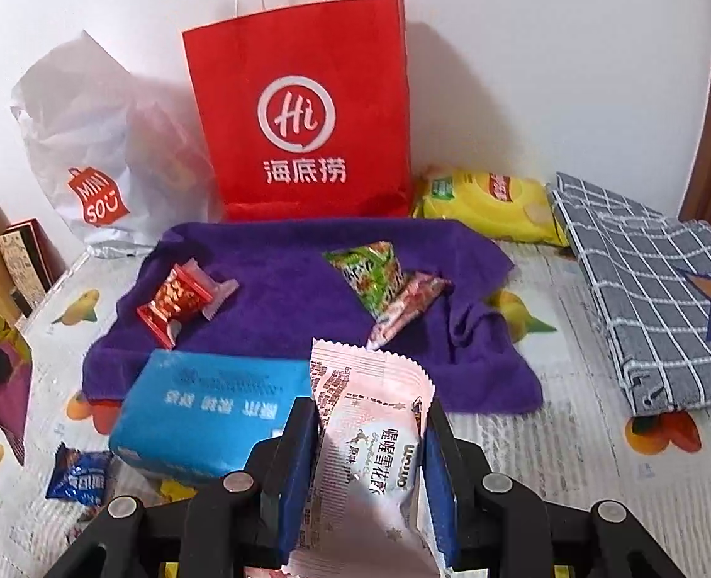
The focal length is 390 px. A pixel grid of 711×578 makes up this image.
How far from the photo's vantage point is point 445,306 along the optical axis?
13.21 inches

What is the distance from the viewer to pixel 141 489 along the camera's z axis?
9.06 inches

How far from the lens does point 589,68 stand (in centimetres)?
37.0

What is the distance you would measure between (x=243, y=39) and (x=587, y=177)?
47.5 cm

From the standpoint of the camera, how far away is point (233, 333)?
0.347m

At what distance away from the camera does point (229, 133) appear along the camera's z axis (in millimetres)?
394

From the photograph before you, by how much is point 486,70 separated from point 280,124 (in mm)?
259

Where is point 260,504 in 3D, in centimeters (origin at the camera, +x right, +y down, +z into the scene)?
(-2.1, 4.6, 7.3)

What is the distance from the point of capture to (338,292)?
1.241 feet

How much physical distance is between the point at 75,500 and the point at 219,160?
38.1cm

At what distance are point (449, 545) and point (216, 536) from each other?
0.047 m

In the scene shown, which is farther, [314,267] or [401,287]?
[314,267]

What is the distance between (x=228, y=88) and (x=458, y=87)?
0.273 metres

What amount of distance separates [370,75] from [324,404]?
322 mm

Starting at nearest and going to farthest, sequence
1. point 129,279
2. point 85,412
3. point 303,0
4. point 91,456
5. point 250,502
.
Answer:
1. point 250,502
2. point 91,456
3. point 85,412
4. point 303,0
5. point 129,279

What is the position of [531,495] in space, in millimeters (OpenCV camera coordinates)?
(38, 45, 70)

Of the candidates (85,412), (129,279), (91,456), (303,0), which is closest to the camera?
(91,456)

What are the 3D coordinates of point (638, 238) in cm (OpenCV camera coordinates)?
(35.5, -6.9, 39.1)

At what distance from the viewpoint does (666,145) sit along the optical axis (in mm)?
403

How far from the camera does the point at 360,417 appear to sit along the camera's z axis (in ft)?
0.352

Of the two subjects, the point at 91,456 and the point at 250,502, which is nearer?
the point at 250,502

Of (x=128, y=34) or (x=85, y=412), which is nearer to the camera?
(x=85, y=412)

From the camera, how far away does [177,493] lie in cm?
21.6
